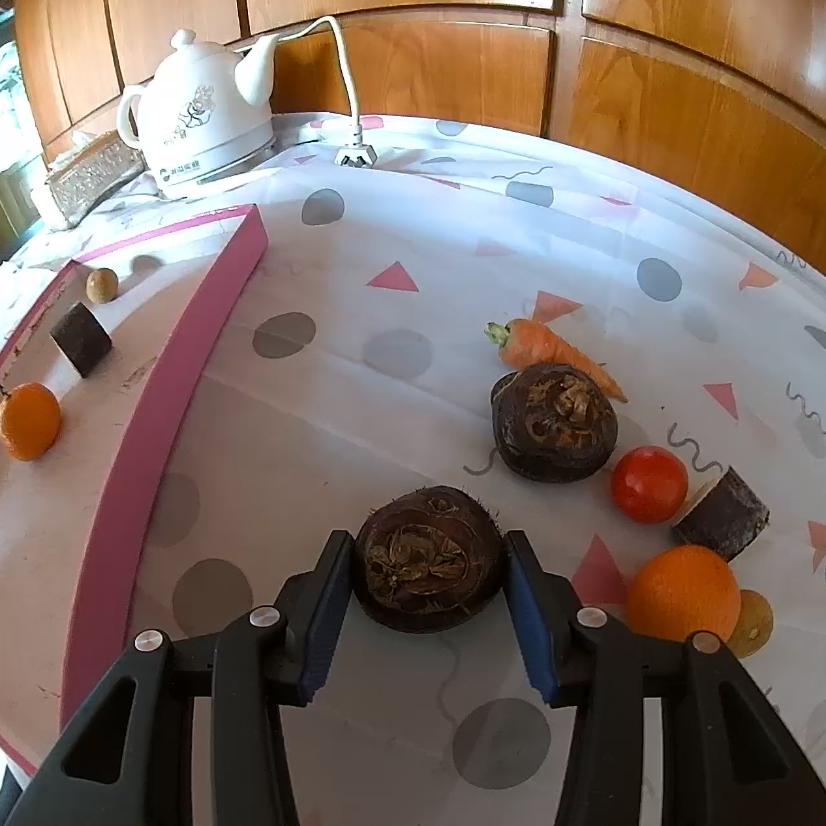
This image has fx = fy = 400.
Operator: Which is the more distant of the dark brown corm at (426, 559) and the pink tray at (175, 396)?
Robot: The pink tray.
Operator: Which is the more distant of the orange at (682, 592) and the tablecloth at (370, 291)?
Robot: The tablecloth.
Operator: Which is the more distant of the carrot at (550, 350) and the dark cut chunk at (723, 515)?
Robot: The carrot.
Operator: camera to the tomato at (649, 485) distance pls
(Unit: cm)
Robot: 11.5cm.
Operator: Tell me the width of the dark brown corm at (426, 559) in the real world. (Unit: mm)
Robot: 42mm.
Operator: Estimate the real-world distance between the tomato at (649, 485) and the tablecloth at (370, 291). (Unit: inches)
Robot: 5.8in.
